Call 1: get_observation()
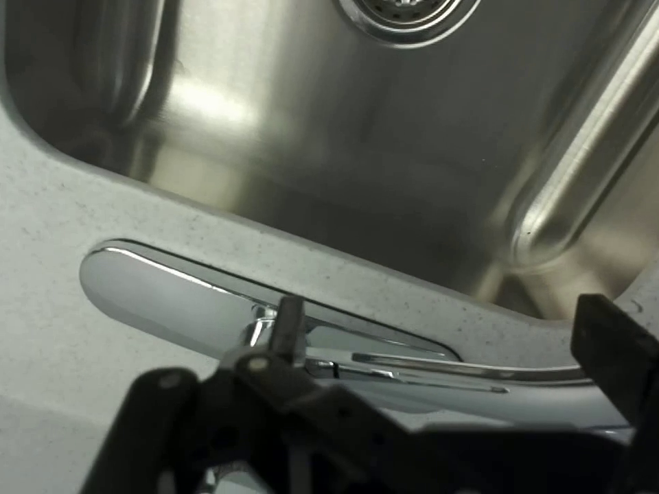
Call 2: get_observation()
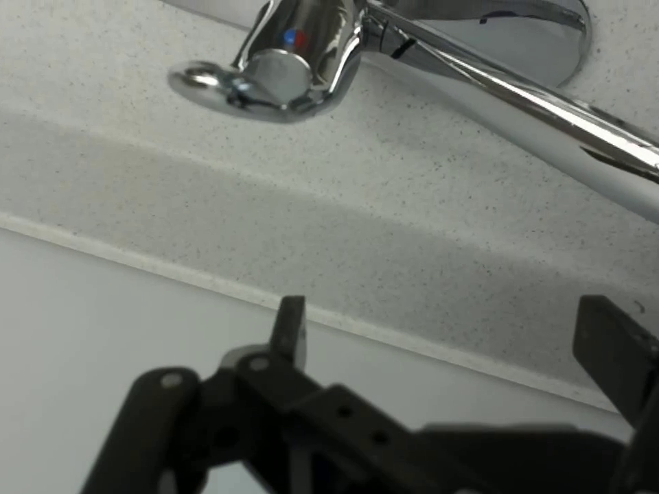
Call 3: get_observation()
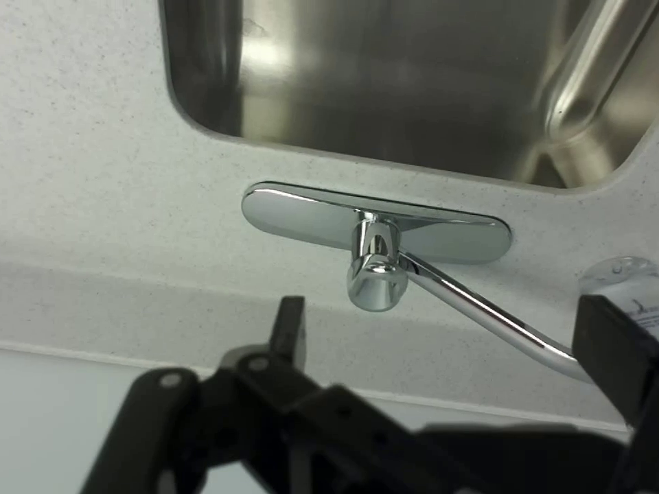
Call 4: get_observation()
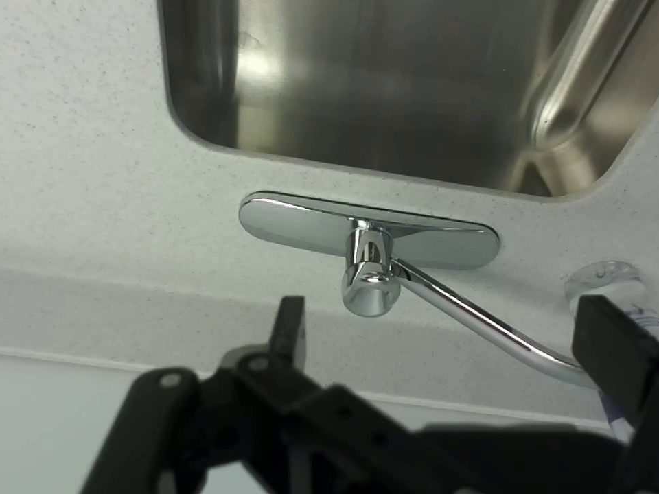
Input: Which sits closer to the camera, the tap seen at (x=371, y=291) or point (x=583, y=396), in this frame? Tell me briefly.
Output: The tap seen at (x=371, y=291) is closest.
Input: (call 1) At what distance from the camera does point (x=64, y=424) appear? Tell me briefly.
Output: 37.5 centimetres, roughly.
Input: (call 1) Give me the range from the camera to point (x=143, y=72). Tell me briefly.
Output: The depth is 40.0 centimetres.
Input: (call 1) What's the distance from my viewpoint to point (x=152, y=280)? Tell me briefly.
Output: Approximately 30.7 centimetres.
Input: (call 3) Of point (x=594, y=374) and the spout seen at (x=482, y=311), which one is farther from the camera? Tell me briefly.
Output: The spout seen at (x=482, y=311) is the more distant one.
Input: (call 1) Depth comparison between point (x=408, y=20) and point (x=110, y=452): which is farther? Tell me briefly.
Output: The more distant is point (x=408, y=20).
